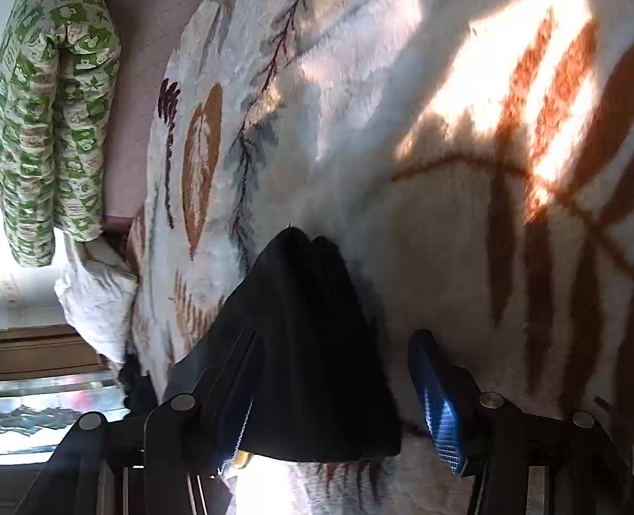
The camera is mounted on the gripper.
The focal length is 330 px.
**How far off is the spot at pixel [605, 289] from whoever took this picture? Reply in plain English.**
The spot at pixel [605, 289] has a depth from the camera of 6.3 centimetres.

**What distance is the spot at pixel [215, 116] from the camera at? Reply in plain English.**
From the lens, the spot at pixel [215, 116] is about 26.5 centimetres away.

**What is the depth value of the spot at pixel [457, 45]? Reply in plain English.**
Relative to the camera, the spot at pixel [457, 45] sits at a depth of 9.1 centimetres.

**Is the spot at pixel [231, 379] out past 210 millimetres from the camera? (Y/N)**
N

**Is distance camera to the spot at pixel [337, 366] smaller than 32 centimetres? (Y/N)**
Y

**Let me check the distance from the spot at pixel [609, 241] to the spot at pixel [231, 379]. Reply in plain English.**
The spot at pixel [231, 379] lies at a distance from the spot at pixel [609, 241] of about 11.0 centimetres.

